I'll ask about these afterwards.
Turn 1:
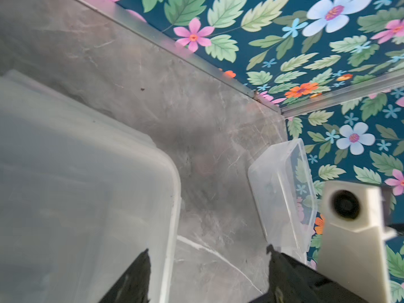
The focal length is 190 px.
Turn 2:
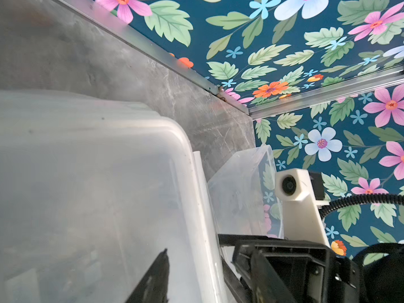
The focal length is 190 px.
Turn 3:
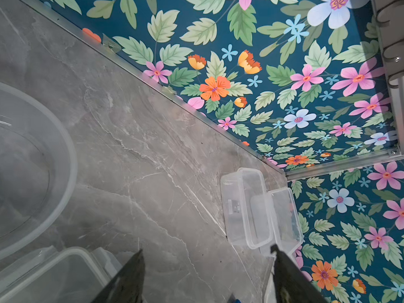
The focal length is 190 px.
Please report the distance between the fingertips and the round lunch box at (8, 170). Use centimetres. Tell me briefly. That's about 28.1 centimetres.
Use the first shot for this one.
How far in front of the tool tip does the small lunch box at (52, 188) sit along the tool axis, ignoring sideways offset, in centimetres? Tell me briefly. 4.8 centimetres from the fingertips.
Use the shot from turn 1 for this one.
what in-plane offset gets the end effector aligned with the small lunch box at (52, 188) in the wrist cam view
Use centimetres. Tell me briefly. Approximately 11.4 centimetres left and 0.6 centimetres up.
